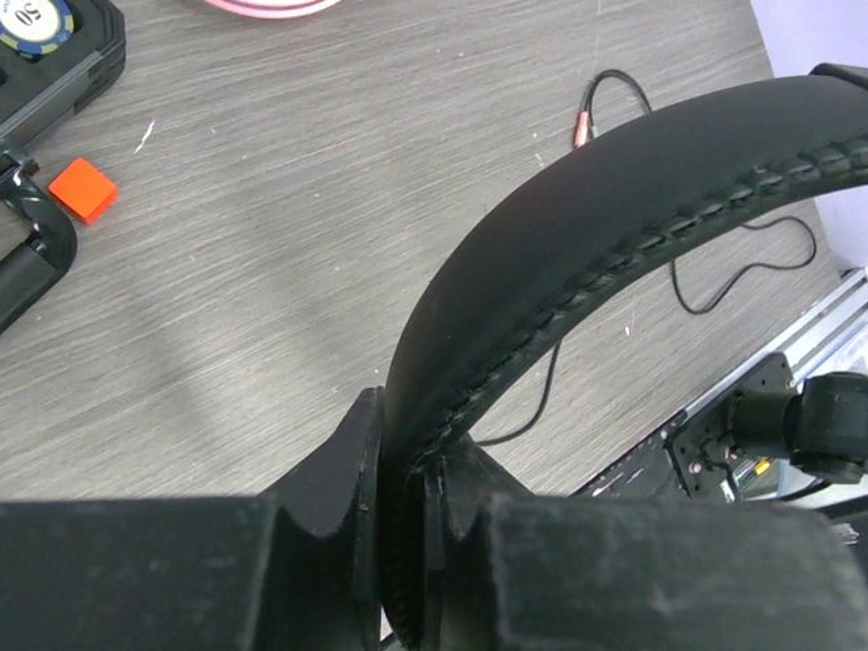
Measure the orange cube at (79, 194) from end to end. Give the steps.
True size ≈ 2.6 cm
Endpoints: (67, 207), (100, 174)
Apparent size = √((100 − 67)² + (207 − 174)²) = 47 px
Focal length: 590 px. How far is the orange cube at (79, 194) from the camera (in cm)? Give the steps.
Depth = focal length × true size / apparent size = 590 × 2.6 / 47 = 32.6 cm
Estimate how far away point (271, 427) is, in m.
0.389
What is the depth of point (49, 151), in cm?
34.0
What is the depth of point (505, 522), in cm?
3.7
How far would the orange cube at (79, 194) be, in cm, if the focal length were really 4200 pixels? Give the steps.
Depth = focal length × true size / apparent size = 4200 × 2.6 / 47 = 232.3 cm
